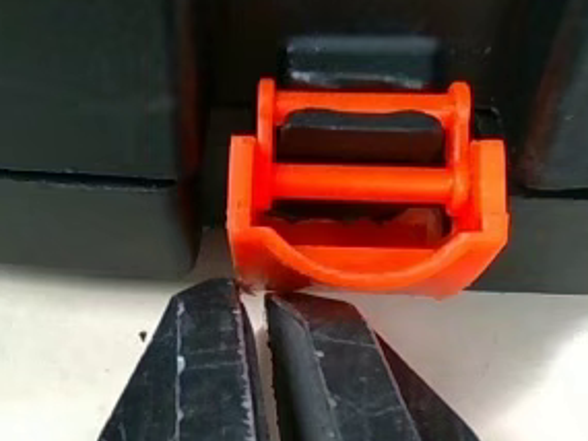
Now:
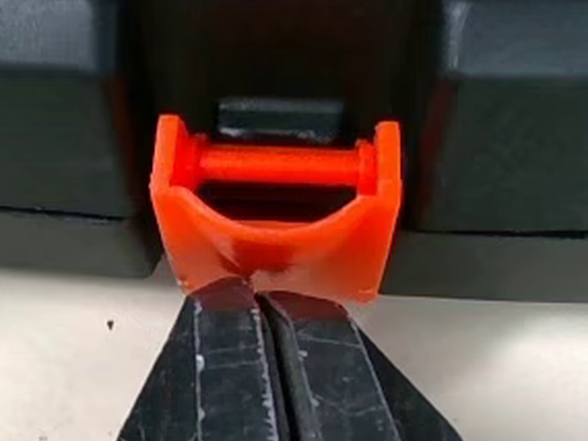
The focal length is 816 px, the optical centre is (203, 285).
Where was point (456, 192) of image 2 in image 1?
[583, 136]
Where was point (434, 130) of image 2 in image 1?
[564, 53]
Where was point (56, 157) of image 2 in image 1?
[101, 99]
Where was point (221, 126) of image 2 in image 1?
[292, 70]
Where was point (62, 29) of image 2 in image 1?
out of view
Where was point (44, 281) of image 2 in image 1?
[61, 282]
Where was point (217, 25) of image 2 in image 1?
out of view
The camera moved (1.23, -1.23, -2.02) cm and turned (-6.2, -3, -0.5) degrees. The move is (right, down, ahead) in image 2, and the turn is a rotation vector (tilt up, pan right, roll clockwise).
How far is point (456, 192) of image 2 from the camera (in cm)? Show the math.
In image 1: (583, 136)
Lens distortion: small
Corrected for the turn = (583, 136) rotated by (6.2, 3, 0.5) degrees = (649, 41)
Parallax in x = 649 - 456 = 193 px
Pixels from centre = 649 - 203 = 446 px
Depth = (focal length * move right - pixels from centre * move ahead) / parallax = (816 * 1.23 - 446 * (-2.02)) / 193 = (1003.68 - (-900.92)) / 193 = 1904.6 / 193 = 9.9 cm
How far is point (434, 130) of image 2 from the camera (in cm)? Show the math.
In image 1: (564, 53)
Lens distortion: small
Corrected for the turn = (564, 53) rotated by (6.2, 3, 0.5) degrees = (634, -50)
Parallax in x = 634 - 434 = 200 px
Pixels from centre = 634 - 203 = 431 px
Depth = (focal length * move right - pixels from centre * move ahead) / parallax = (816 * 1.23 - 431 * (-2.02)) / 200 = (1003.68 - (-870.62)) / 200 = 1874.3 / 200 = 9.4 cm
